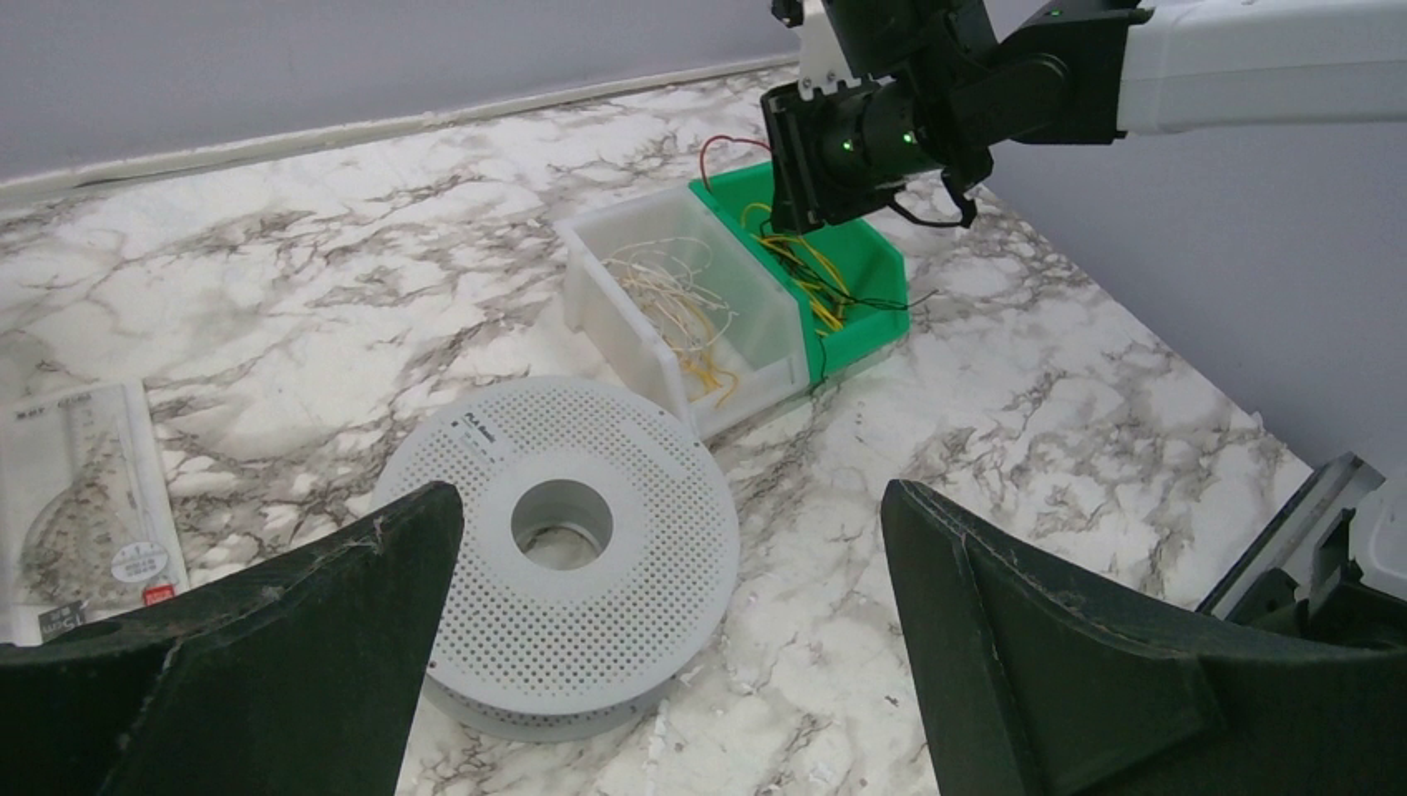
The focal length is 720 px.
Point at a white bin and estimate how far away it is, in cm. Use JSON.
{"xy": [759, 349], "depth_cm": 56.0}
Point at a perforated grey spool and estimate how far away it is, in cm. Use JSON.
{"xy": [564, 645], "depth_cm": 35.3}
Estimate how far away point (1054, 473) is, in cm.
59.0
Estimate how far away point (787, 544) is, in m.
0.493
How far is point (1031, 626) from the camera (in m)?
0.084
